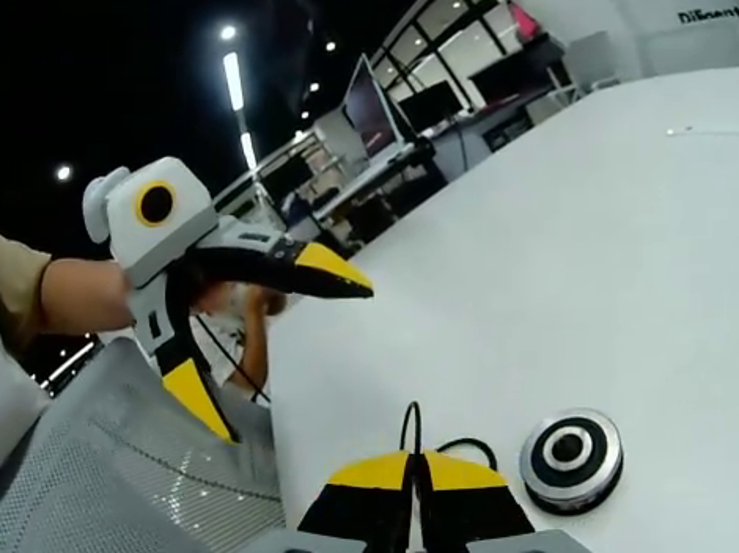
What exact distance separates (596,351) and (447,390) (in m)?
0.10

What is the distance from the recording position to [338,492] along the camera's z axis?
71 millimetres

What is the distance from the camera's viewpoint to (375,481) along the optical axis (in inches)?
3.03

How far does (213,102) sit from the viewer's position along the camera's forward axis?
2.72 metres

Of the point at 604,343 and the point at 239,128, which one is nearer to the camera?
the point at 604,343

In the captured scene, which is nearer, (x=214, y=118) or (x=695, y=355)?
(x=695, y=355)

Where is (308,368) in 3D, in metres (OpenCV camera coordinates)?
(-0.067, 0.099, 0.348)

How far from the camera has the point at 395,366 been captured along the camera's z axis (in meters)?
0.25

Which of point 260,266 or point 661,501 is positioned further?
point 260,266

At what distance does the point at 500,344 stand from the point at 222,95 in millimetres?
3471

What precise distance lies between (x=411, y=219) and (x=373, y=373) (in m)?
0.40

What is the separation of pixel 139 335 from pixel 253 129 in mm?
4254

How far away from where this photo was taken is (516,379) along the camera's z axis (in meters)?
0.17

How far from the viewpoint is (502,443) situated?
0.14 meters

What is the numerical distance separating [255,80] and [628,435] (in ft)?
11.95

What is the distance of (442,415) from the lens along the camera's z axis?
18.1 centimetres

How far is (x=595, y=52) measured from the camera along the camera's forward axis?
1364mm

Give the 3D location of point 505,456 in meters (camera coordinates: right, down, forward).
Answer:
(0.062, 0.086, 0.131)

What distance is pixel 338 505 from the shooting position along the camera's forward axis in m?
0.07

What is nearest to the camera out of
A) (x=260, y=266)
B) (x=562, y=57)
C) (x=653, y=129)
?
(x=260, y=266)

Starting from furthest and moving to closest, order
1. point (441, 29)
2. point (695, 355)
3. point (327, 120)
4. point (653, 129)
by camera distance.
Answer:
point (327, 120)
point (441, 29)
point (653, 129)
point (695, 355)

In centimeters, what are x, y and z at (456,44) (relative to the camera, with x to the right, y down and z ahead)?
(81.6, -244.9, 277.7)

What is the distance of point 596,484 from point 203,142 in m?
4.09
